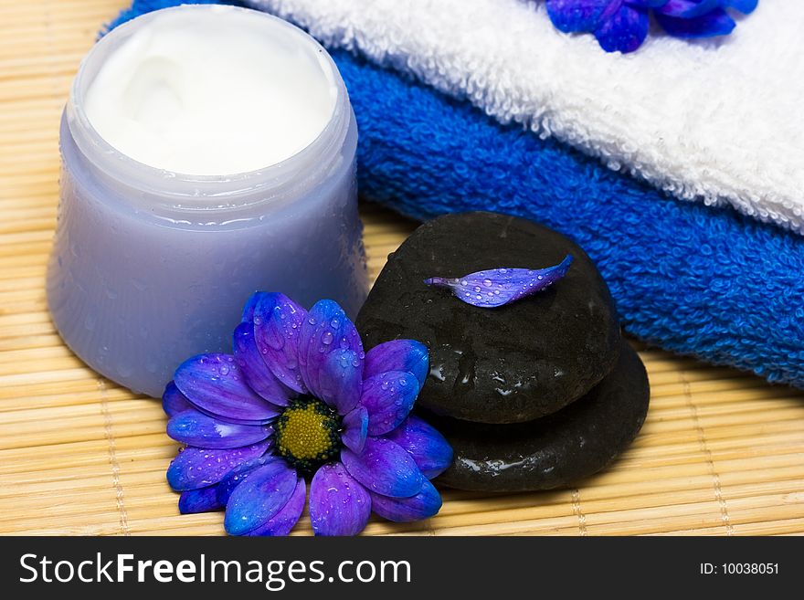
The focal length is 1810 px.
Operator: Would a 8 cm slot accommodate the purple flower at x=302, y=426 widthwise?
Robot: yes
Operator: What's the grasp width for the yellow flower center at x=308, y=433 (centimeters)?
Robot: 1.6 cm
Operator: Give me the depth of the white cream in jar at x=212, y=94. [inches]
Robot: 16.3 in
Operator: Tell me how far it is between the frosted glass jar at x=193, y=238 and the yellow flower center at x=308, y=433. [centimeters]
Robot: 4.8 cm
